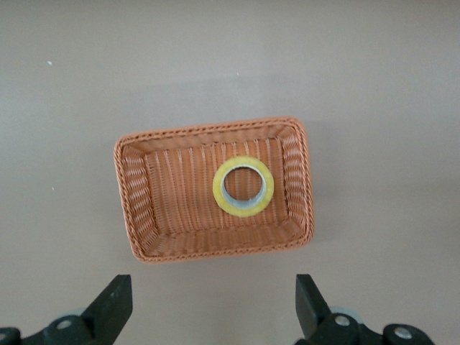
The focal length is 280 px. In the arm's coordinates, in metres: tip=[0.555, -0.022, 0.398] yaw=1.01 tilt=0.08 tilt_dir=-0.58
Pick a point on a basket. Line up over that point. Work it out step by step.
Basket: pixel (136, 195)
Where the gripper would land: (227, 174)
Offset right in the image ≈ -0.165 m
Offset up in the image ≈ -0.028 m
Image right, in the arm's axes = (cos(yaw), sin(yaw)) = (cos(1.01), sin(1.01)) = (0.532, 0.847)
Image up, in the arm's axes = (-sin(yaw), cos(yaw)) = (-0.847, 0.532)
Move = offset right × image right + offset up × image up = -0.165 × (0.532, 0.847) + (-0.028) × (-0.847, 0.532) = (-0.064, -0.155) m
Goal = tip + move = (0.555, -0.022) + (-0.064, -0.155) = (0.491, -0.177) m
Distance to move = √((-0.064)² + (-0.155)²) = 0.168 m
Already lined up (within 0.02 m)? 0.168 ≥ 0.02, so no
